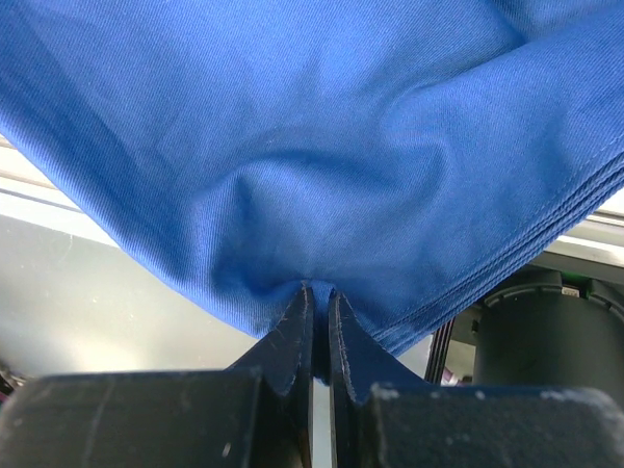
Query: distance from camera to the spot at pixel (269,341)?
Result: 92 millimeters.
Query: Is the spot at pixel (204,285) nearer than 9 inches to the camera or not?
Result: Yes.
